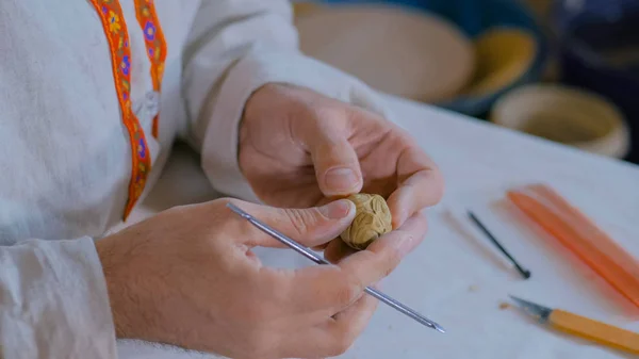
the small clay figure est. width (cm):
3.2
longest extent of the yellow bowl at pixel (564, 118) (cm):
15.6
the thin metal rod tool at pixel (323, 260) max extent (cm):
14.0
